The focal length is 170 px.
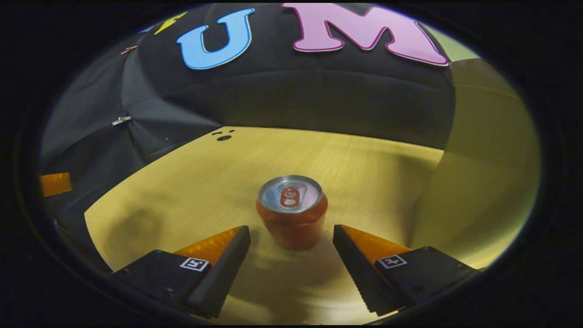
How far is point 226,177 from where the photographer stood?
1.221ft

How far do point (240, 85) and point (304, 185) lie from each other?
488mm

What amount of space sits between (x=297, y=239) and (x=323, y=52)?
0.436 m

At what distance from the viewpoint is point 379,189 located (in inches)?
11.22

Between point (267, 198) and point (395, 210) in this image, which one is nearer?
point (267, 198)

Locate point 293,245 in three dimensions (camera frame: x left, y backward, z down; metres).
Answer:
(-0.002, -0.172, 0.107)

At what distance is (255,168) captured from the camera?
399 mm

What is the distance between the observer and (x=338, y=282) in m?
0.143

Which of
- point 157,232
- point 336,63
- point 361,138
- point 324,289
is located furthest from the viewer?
point 361,138

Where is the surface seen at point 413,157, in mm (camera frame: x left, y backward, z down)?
(-345, -378, -25)

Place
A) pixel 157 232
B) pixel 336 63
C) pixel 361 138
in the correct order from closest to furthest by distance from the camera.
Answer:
pixel 157 232 → pixel 336 63 → pixel 361 138

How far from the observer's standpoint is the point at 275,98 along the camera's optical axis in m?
0.498

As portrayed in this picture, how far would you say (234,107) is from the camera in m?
0.578

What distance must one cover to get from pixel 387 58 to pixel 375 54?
30 mm

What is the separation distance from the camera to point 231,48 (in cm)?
34.6

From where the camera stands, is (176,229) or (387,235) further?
(176,229)

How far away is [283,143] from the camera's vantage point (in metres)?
0.515

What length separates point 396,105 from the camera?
357 mm

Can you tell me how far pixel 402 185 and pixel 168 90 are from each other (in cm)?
90.0

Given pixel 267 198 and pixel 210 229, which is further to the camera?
pixel 210 229

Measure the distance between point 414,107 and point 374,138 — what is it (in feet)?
0.636

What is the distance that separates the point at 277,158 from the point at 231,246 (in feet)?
1.114

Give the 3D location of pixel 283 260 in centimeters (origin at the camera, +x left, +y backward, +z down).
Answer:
(1.0, -18.1, 14.2)
